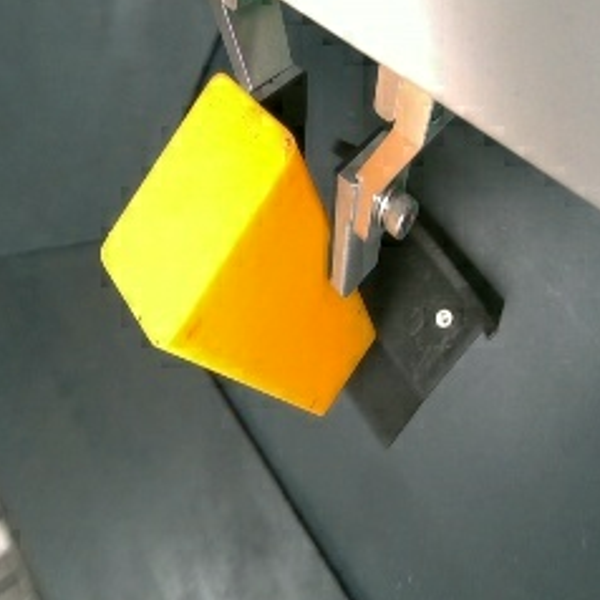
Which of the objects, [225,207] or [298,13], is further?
[298,13]

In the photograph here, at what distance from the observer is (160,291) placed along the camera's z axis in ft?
0.369

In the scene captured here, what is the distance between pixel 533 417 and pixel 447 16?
0.258 metres

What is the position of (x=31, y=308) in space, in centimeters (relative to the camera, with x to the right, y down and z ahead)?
(-28.5, 0.7, 41.1)

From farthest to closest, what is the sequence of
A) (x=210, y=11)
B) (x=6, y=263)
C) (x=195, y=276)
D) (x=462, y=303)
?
(x=6, y=263) > (x=210, y=11) > (x=462, y=303) > (x=195, y=276)

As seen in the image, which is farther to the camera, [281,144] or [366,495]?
[366,495]

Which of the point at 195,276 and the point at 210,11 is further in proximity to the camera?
the point at 210,11

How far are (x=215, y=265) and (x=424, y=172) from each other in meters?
0.217

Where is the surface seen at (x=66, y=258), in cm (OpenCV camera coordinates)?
(-25.8, -3.5, 42.9)

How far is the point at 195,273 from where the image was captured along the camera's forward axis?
0.364 ft

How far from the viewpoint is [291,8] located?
1.052 ft

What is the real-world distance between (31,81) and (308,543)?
0.404 metres

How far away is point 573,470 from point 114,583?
1.204 ft

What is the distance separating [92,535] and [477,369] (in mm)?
345

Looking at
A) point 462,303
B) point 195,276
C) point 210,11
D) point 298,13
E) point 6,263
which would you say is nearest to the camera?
point 195,276

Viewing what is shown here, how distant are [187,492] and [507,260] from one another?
0.306 metres

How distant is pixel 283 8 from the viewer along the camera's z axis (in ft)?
1.062

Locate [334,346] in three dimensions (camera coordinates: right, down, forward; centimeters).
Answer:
(1.8, 1.8, 20.6)

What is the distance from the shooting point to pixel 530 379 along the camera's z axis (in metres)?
0.264

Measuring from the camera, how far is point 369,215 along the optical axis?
0.114 meters

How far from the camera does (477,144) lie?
26.6 centimetres

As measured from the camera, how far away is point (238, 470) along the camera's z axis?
37.1cm

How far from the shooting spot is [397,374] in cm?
29.9
